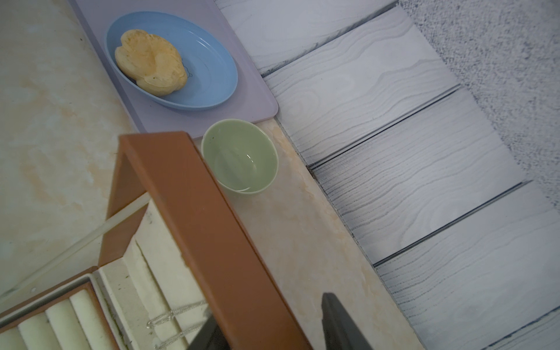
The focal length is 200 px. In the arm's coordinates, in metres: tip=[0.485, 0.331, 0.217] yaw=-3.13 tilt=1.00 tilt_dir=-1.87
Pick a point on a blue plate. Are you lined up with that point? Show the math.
Blue plate: at (208, 62)
Spot straight below the gripper: (278, 297)
Offset right in the picture ~ -0.067 m
Offset up in the picture ~ 0.372 m
Picture right, in the arm's axes = (cos(yaw), sin(yaw)) = (cos(-3.13), sin(-3.13)) = (-1.000, -0.012)
Picture up, in the arm's axes = (-sin(yaw), cos(yaw)) = (0.012, -1.000)
Move = offset right * picture right + offset up * picture up = -0.067 * (-1.000, -0.012) + 0.372 * (0.012, -1.000) = (0.071, -0.371) m
New position = tip + move = (0.485, 0.331) + (0.071, -0.371) = (0.556, -0.040) m
Distance to move = sqrt(0.071**2 + (-0.371)**2) = 0.378 m
Lined up (within 0.02 m)? 0.378 >= 0.02, so no
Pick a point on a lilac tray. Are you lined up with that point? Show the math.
Lilac tray: at (251, 105)
Spot straight below the gripper: (278, 297)
Offset right in the picture ~ 0.026 m, ignoring height (the point only appears left of the landing spot because of the viewpoint)
Offset up in the picture ~ 0.313 m
Picture right, in the arm's axes = (cos(yaw), sin(yaw)) = (cos(-3.13), sin(-3.13)) = (-1.000, -0.012)
Picture up, in the arm's axes = (-sin(yaw), cos(yaw)) = (0.012, -1.000)
Move = offset right * picture right + offset up * picture up = 0.026 * (-1.000, -0.012) + 0.313 * (0.012, -1.000) = (-0.022, -0.313) m
New position = tip + move = (0.485, 0.331) + (-0.022, -0.313) = (0.463, 0.018) m
Distance to move = sqrt((-0.022)**2 + (-0.313)**2) = 0.314 m
Lined up (within 0.02 m)? 0.314 >= 0.02, so no
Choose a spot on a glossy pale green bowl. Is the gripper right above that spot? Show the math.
Glossy pale green bowl: at (240, 155)
Spot straight below the gripper: (278, 297)
Offset right in the picture ~ 0.010 m, ignoring height (the point only appears left of the landing spot because of the viewpoint)
Offset up in the picture ~ 0.185 m
Picture right, in the arm's axes = (cos(yaw), sin(yaw)) = (cos(-3.13), sin(-3.13)) = (-1.000, -0.012)
Picture up, in the arm's axes = (-sin(yaw), cos(yaw)) = (0.012, -1.000)
Move = offset right * picture right + offset up * picture up = 0.010 * (-1.000, -0.012) + 0.185 * (0.012, -1.000) = (-0.008, -0.185) m
New position = tip + move = (0.485, 0.331) + (-0.008, -0.185) = (0.477, 0.146) m
Distance to move = sqrt((-0.008)**2 + (-0.185)**2) = 0.185 m
Lined up (within 0.02 m)? 0.185 >= 0.02, so no
